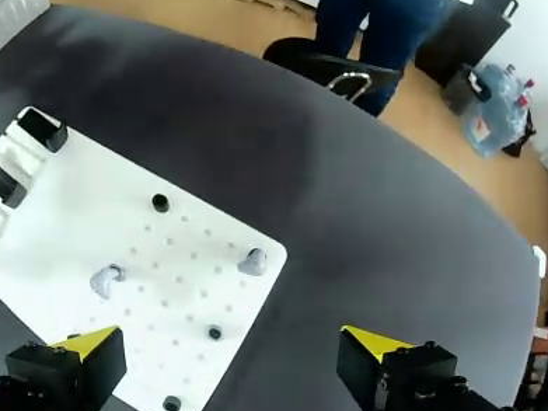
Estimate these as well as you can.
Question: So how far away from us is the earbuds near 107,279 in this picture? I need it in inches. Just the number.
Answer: 6.3

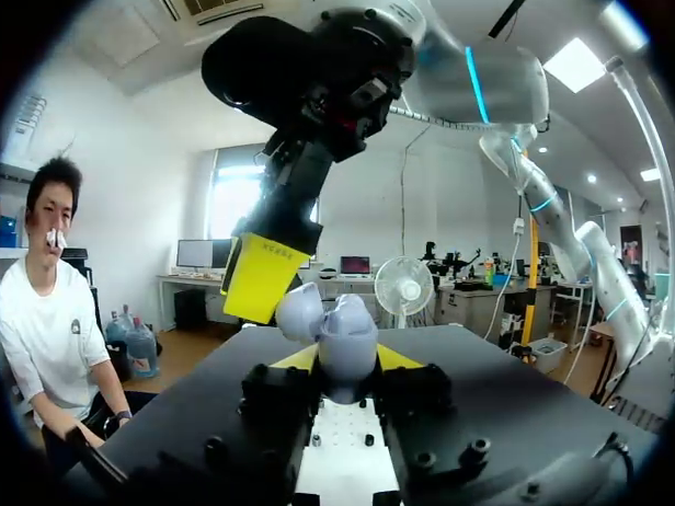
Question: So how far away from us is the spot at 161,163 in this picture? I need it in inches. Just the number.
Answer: 79.2

